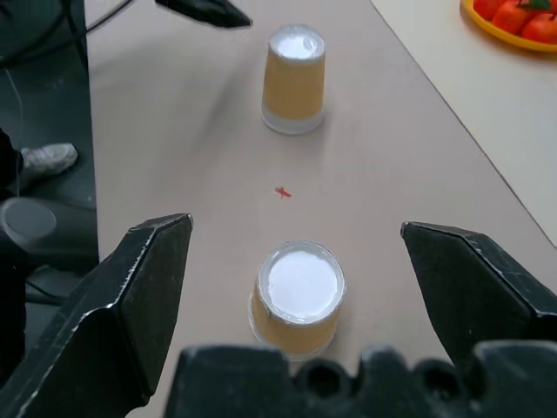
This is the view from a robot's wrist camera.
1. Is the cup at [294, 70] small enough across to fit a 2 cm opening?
No
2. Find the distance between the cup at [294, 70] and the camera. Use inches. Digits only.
12.0
